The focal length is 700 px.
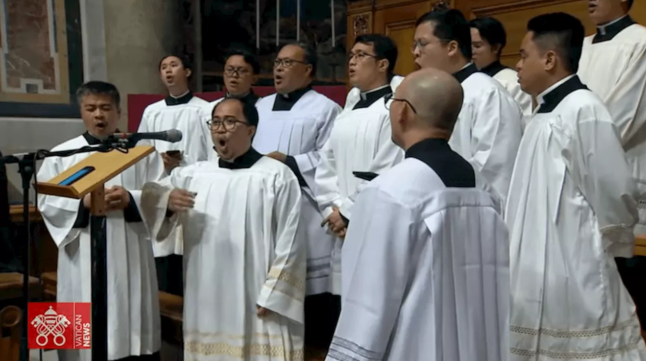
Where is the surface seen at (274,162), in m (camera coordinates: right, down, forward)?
(-0.27, -0.10, 3.87)

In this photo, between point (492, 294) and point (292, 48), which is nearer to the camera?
point (492, 294)

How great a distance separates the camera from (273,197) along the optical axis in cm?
377

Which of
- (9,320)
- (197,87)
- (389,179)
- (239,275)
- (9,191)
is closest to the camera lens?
(389,179)

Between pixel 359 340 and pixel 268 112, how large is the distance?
2958 mm

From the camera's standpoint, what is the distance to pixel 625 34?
4210mm

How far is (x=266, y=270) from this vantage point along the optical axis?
3.76m

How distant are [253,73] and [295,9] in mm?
5320

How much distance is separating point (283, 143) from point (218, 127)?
37.4 inches

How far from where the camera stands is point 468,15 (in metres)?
6.19

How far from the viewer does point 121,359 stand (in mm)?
3832

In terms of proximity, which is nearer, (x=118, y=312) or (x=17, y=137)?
(x=118, y=312)

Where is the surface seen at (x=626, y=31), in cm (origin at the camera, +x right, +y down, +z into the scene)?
(184, -90, 422)

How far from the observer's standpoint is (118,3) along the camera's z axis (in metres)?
7.48

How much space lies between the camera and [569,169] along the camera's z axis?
122 inches

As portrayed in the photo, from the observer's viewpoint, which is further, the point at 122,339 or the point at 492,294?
the point at 122,339

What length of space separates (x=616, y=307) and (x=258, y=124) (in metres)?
2.66

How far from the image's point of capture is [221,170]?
3.89 m

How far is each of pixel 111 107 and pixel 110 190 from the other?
547 millimetres

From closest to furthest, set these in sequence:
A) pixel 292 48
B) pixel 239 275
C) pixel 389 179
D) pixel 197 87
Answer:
1. pixel 389 179
2. pixel 239 275
3. pixel 292 48
4. pixel 197 87

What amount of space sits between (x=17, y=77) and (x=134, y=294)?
4.08 meters

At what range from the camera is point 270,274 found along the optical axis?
3.70 meters

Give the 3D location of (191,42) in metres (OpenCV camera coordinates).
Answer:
(-1.82, -1.91, 9.62)
